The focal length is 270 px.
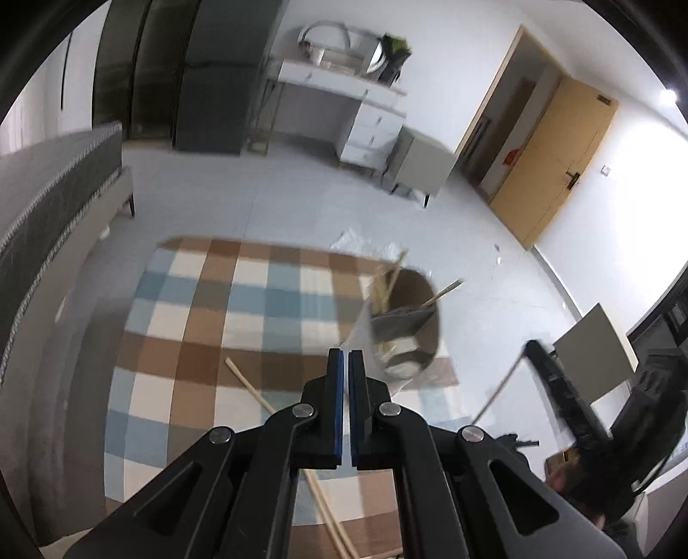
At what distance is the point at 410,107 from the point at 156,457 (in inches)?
96.26

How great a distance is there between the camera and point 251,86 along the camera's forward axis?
3.742 ft

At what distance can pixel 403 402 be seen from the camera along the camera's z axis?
389mm

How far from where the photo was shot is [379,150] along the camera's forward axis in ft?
5.522

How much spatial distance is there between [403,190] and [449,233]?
532 mm

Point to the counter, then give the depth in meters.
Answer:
(207, 327), 0.364 meters

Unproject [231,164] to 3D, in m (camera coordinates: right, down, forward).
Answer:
(-0.690, -0.804, 1.406)

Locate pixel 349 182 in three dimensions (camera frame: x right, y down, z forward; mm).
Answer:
(46, -758, 1706)

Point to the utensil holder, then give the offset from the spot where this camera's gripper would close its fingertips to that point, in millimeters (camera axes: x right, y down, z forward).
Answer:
[403,327], offset (78, 8, 203)

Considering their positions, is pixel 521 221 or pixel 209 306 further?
pixel 521 221

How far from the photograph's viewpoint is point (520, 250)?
2.164 meters

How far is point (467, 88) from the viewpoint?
1.604 meters

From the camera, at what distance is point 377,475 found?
11.79 inches

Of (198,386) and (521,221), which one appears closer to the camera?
(198,386)

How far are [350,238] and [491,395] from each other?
36.85 inches

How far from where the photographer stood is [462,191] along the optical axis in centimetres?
264.6

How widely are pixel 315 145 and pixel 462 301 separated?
1.722 metres

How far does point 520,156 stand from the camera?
216.9cm

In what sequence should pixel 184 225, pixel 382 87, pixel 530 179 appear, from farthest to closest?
1. pixel 530 179
2. pixel 382 87
3. pixel 184 225
